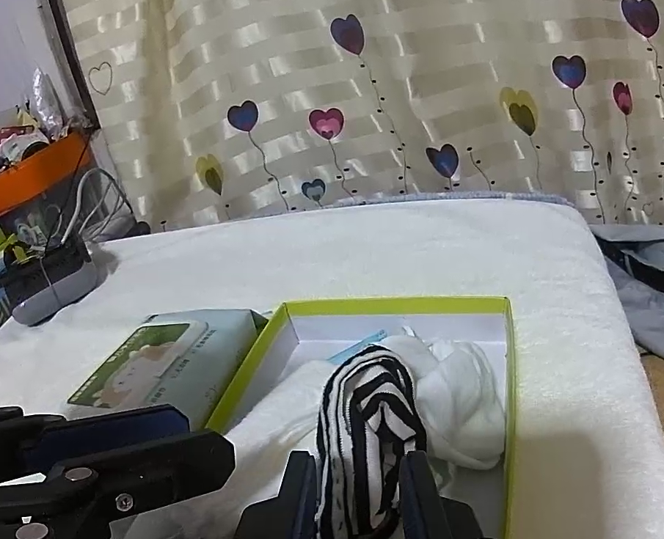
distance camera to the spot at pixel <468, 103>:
58.2 cm
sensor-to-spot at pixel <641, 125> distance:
53.8 cm
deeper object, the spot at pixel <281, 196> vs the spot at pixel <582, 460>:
The spot at pixel <281, 196>
